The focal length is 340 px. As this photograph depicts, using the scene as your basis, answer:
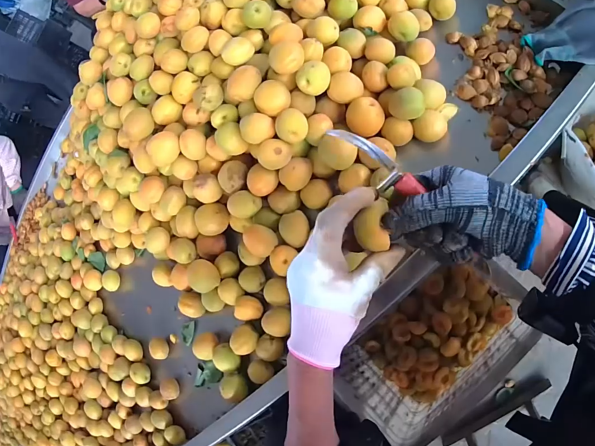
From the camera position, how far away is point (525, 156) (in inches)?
12.50

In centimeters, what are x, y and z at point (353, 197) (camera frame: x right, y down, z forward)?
(4.5, -2.1, 27.2)

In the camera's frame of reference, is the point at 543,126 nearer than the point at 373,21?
Yes

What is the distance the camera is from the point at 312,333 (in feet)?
0.888

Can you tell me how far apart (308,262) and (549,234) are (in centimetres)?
19.6

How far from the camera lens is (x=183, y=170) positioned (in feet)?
1.638

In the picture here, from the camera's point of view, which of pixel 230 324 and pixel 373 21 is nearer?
pixel 373 21

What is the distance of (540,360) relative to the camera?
608 mm

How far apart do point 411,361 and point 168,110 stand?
2.218 ft

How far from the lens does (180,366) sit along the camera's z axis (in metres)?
0.567

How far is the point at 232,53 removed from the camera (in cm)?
42.5

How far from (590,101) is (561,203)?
26.7 cm

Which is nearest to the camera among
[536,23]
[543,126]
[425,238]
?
[425,238]

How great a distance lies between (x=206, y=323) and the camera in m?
0.539

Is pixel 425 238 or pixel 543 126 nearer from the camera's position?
pixel 425 238

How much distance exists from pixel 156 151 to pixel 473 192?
0.420 m

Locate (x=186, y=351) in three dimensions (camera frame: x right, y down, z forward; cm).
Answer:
(-20.4, 22.8, 56.6)

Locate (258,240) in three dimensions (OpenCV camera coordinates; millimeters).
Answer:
(-53, 23, 463)

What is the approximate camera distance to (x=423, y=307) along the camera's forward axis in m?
0.686

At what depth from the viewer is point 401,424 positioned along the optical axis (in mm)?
570

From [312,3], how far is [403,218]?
0.351 metres

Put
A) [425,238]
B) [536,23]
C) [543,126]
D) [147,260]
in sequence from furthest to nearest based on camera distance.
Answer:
1. [147,260]
2. [536,23]
3. [543,126]
4. [425,238]

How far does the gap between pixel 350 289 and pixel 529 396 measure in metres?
0.661
